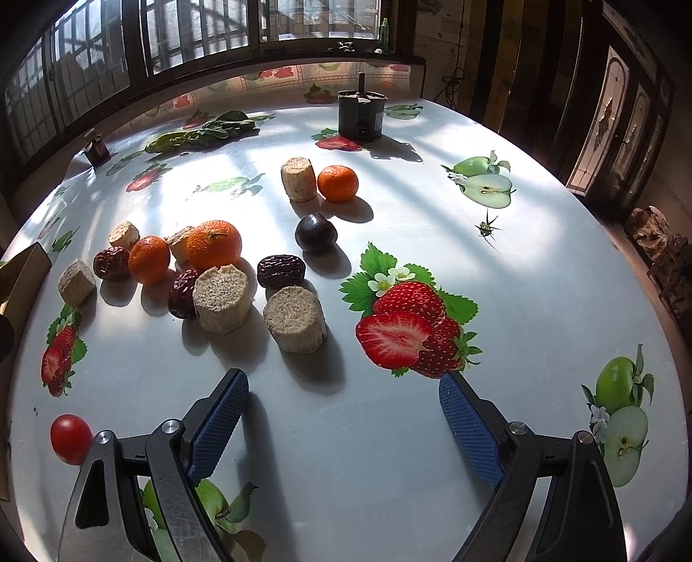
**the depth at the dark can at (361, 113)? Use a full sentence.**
The dark can at (361, 113) sits 0.263 m from the camera.

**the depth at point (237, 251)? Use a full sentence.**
Point (237, 251) sits 0.150 m from the camera.

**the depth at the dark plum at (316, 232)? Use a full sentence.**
The dark plum at (316, 232) sits 0.155 m from the camera.

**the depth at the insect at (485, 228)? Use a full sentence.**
The insect at (485, 228) sits 0.189 m from the camera.

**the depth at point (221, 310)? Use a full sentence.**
Point (221, 310) sits 0.119 m from the camera.

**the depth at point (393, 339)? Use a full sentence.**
Point (393, 339) sits 0.133 m from the camera.

